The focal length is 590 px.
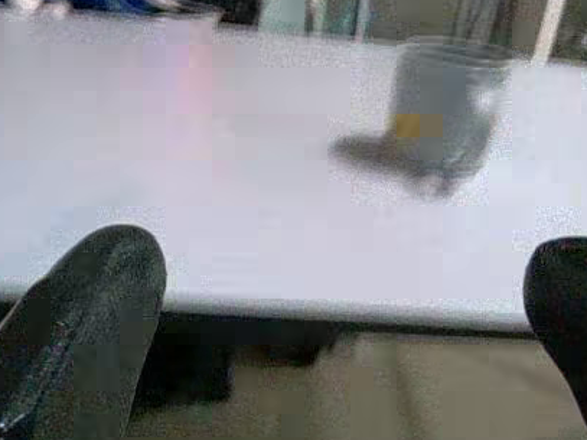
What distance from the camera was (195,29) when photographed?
90.3cm

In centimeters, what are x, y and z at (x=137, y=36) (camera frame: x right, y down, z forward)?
(-21.4, -25.3, 81.4)

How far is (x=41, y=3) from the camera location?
0.952m

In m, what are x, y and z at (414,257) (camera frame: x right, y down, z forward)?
(0.068, 0.021, 0.323)

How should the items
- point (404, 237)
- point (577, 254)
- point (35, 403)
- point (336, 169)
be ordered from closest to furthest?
1. point (35, 403)
2. point (577, 254)
3. point (404, 237)
4. point (336, 169)

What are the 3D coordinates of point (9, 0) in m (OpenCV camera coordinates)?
(-0.450, -0.348, 0.938)

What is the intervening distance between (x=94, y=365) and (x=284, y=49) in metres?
0.786

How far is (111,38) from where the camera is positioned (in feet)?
2.587

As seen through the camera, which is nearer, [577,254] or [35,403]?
[35,403]

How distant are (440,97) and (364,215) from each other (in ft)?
0.372

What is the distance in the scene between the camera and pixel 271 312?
0.268 metres

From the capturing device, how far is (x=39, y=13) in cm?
91.0

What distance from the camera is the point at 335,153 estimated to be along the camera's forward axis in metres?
0.456

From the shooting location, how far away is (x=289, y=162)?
42.9 cm

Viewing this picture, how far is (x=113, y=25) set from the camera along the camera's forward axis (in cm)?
87.7

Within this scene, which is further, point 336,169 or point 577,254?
point 336,169

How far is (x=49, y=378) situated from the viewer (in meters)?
0.062

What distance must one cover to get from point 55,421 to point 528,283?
8.0 centimetres

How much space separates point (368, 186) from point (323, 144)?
0.266 ft

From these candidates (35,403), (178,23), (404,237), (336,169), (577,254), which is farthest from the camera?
(178,23)

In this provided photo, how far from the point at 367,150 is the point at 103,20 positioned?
605mm

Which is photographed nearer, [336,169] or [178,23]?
[336,169]

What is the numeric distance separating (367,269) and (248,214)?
84 mm
